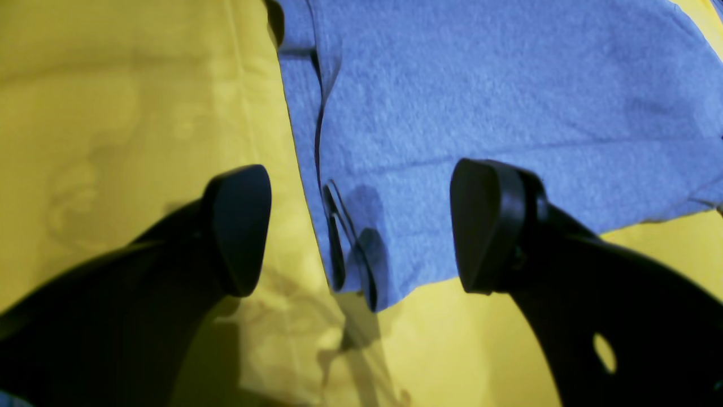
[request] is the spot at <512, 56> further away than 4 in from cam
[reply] yes
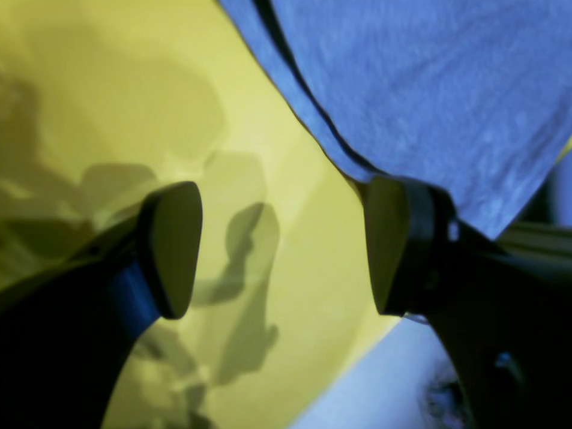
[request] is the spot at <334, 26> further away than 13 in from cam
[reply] no
